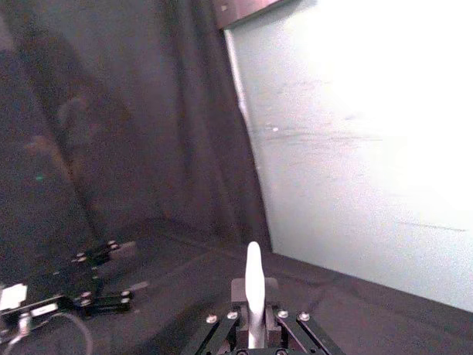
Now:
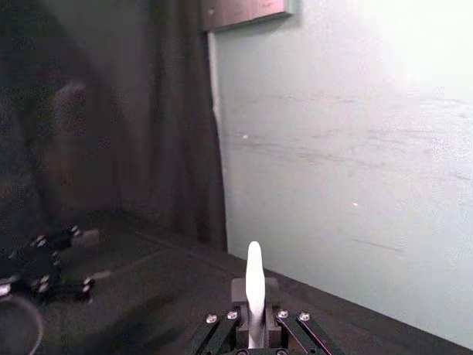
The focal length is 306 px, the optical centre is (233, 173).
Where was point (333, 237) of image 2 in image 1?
[382, 223]
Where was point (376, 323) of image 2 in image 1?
[435, 317]
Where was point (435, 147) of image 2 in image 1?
out of view
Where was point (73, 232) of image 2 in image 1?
[110, 246]
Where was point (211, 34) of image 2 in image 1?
[227, 30]
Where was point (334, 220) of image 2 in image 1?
[380, 204]
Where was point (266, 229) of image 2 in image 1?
[309, 221]
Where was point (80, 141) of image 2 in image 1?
[116, 156]
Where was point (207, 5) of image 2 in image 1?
[219, 1]
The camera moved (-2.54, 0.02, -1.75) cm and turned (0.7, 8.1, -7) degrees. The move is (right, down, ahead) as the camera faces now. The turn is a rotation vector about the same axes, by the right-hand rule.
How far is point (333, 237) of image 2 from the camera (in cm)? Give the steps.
In image 1: (382, 223)
Lens distortion: small
Corrected for the turn = (382, 223) rotated by (-0.7, -8.1, 7) degrees = (325, 238)
Shift in x = 325 − 333 = -8 px, too small to triangulate
Estimated depth ≈ 77.3 cm
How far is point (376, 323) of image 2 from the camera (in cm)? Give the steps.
In image 1: (435, 317)
Lens distortion: small
Corrected for the turn = (435, 317) rotated by (-0.7, -8.1, 7) degrees = (362, 330)
Shift in x = 362 − 376 = -14 px
Pixels from centre = 362 − 233 = 129 px
Depth = (focal length × move right − pixels from centre × move ahead) ÷ shift = (306 × (-2.54) − 129 × (-1.75)) ÷ (-14) = (-777.24 − (-225.75)) ÷ (-14) = -551.49 ÷ (-14) = 39.4 cm
